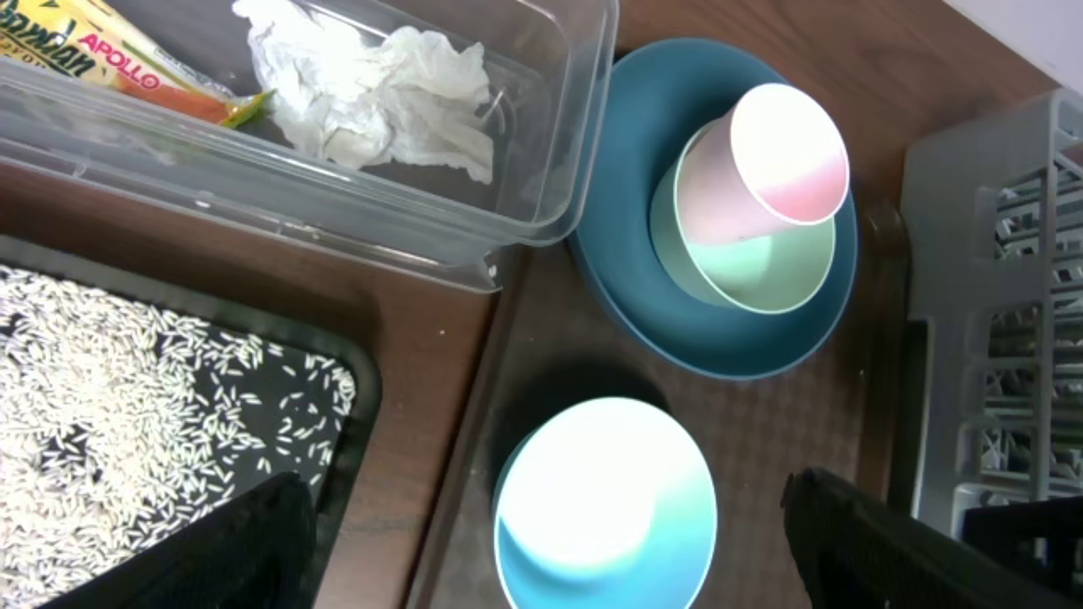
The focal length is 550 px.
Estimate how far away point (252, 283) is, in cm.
26.5
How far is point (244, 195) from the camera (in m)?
0.250
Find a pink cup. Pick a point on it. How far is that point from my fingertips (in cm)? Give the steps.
Where the fingertips would meet: pixel (540, 499), depth: about 9.5 cm
Pink cup: pixel (765, 175), depth: about 31.1 cm
Ahead = object depth - fingertip depth = 31.1 - 9.5 = 21.6 cm
Right of the fingertips: about 12.5 cm
Down from the fingertips: about -10.8 cm
Total distance = sqrt(ahead^2 + right^2 + down^2) = sqrt(21.6^2 + 12.5^2 + (-10.8)^2) = 27.2 cm
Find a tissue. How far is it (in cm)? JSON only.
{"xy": [374, 104], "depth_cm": 26.6}
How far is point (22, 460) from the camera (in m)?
0.221
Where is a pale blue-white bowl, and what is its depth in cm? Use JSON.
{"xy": [603, 506], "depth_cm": 30.8}
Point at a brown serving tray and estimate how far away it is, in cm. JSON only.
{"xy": [775, 425], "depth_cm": 36.7}
